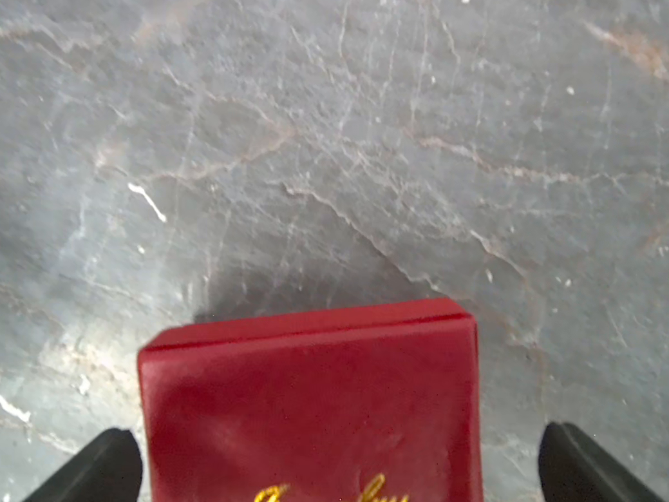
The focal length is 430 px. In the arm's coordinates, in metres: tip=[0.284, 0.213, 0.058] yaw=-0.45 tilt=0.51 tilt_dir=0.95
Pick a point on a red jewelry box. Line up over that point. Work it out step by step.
Red jewelry box: pixel (315, 415)
Spot straight below the gripper: (337, 426)
Gap right in the image ≈ -0.006 m
Gap up in the image ≈ 0.003 m
Image right, in the arm's axes = (cos(yaw), sin(yaw)) = (cos(-0.45), sin(-0.45)) = (0.900, -0.435)
Image up, in the arm's axes = (-sin(yaw), cos(yaw)) = (0.435, 0.900)
Move = gap right × image right + gap up × image up = -0.006 × (0.900, -0.435) + 0.003 × (0.435, 0.900) = (-0.004, 0.005) m
New position = tip + move = (0.284, 0.213) + (-0.004, 0.005) = (0.280, 0.218) m
Distance to move = √((-0.004)² + 0.005²) = 0.006 m
Already lined up (within 0.02 m)? 0.006 < 0.02, so yes
